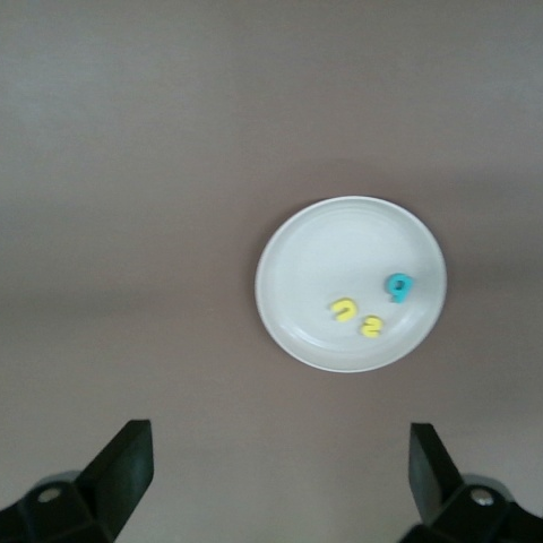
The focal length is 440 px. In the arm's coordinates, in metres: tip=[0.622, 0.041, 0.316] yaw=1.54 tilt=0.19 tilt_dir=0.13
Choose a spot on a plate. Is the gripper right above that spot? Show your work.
Plate: at (311, 243)
Where the gripper would land: (291, 243)
Gap right in the image ≈ 0.021 m
Gap up in the image ≈ -0.001 m
Image right, in the arm's axes = (cos(yaw), sin(yaw)) = (cos(1.54), sin(1.54)) = (0.031, 1.000)
Image up, in the arm's axes = (-sin(yaw), cos(yaw)) = (-1.000, 0.031)
Move = gap right × image right + gap up × image up = 0.021 × (0.031, 1.000) + (-0.001) × (-1.000, 0.031) = (0.002, 0.021) m
Target = tip + move = (0.622, 0.041) + (0.002, 0.021) = (0.624, 0.062) m
Length of the move = √(0.002² + 0.021²) = 0.021 m
Lined up (within 0.02 m)? 0.021 ≥ 0.02, so no
